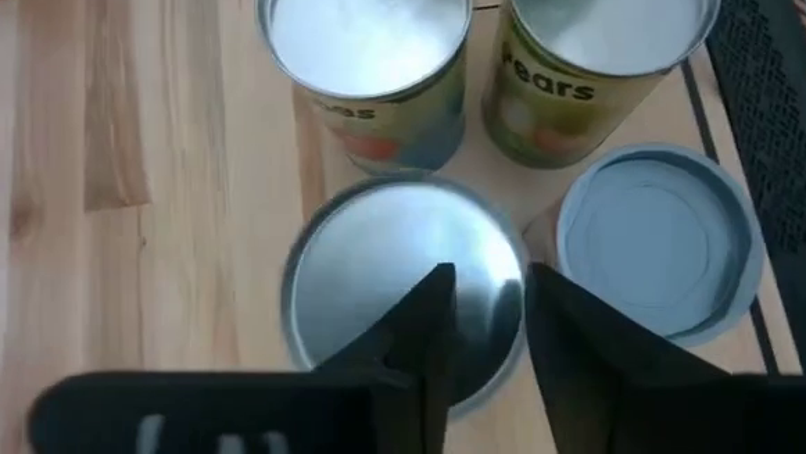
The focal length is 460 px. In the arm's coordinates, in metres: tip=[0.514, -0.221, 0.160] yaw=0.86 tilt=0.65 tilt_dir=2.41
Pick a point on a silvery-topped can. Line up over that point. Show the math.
Silvery-topped can: pixel (396, 267)
Where the gripper would land: (493, 286)
Offset right in the image ≈ -0.024 m
Offset up in the image ≈ 0.005 m
Image right, in the arm's axes = (cos(yaw), sin(yaw)) = (cos(0.86), sin(0.86)) = (0.652, 0.758)
Image up, in the arm's axes = (-sin(yaw), cos(yaw)) = (-0.758, 0.652)
Move = offset right · image right + offset up · image up = -0.024 · (0.652, 0.758) + 0.005 · (-0.758, 0.652) = (-0.019, -0.015) m
Target = tip + move = (0.514, -0.221) + (-0.019, -0.015) = (0.495, -0.236) m
Distance to move = √((-0.019)² + (-0.015)²) = 0.024 m
Lined up before the move (within 0.02 m)? 0.024 ≥ 0.02, so no
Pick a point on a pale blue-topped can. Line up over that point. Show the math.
Pale blue-topped can: pixel (659, 238)
Where the gripper would land: (493, 286)
Offset right in the image ≈ 0.057 m
Offset up in the image ≈ 0.019 m
Image right, in the arm's axes = (cos(yaw), sin(yaw)) = (cos(0.86), sin(0.86)) = (0.652, 0.758)
Image up, in the arm's axes = (-sin(yaw), cos(yaw)) = (-0.758, 0.652)
Move = offset right · image right + offset up · image up = 0.057 · (0.652, 0.758) + 0.019 · (-0.758, 0.652) = (0.023, 0.056) m
Target = tip + move = (0.514, -0.221) + (0.023, 0.056) = (0.537, -0.165) m
Distance to move = √(0.023² + 0.056²) = 0.061 m
Lined up before the move (within 0.02 m)? 0.061 ≥ 0.02, so no
